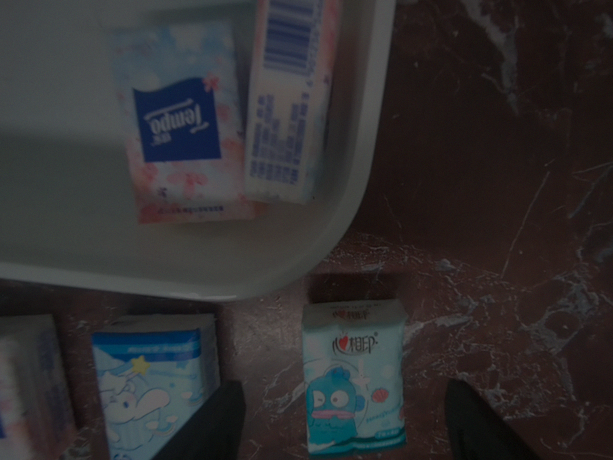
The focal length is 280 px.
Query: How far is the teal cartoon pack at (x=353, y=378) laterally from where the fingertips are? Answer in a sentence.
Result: The off-center distance of the teal cartoon pack at (x=353, y=378) from the gripper centerline is 0.4cm to the right.
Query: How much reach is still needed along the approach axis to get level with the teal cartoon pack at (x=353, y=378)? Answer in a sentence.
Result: For the fingertips to be even with the teal cartoon pack at (x=353, y=378), the arm must advance 3.4cm.
